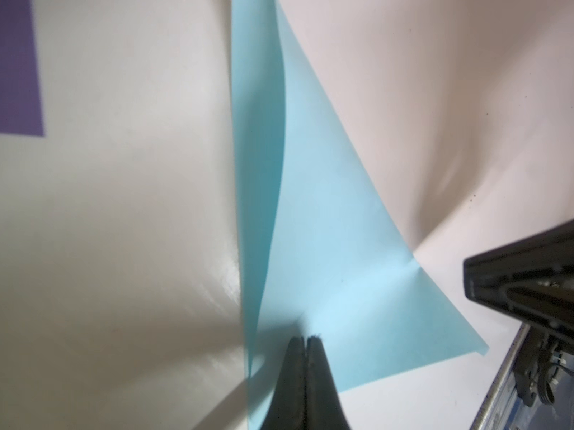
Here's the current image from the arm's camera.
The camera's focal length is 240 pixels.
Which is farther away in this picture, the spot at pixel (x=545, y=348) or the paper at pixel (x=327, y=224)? spot at pixel (x=545, y=348)
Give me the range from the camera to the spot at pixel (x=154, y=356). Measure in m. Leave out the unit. 0.077
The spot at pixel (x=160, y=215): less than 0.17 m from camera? Yes
